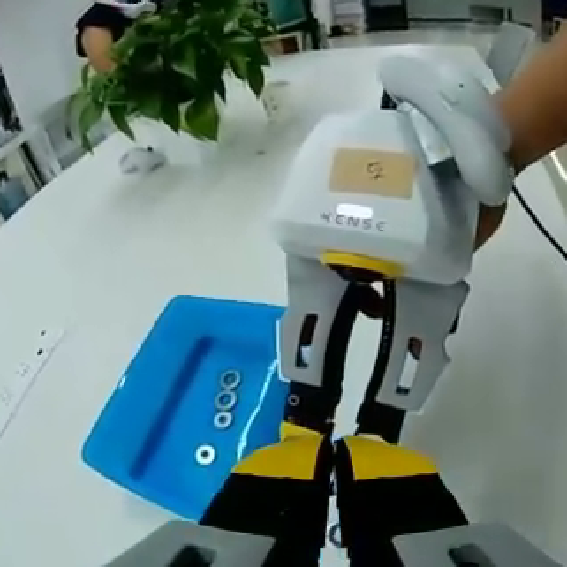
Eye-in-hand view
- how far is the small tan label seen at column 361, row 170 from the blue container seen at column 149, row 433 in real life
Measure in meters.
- 0.270 m
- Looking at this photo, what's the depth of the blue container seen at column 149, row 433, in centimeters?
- 25.6 cm
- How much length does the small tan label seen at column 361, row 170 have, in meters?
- 0.025 m
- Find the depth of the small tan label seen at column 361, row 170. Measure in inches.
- 4.3 in
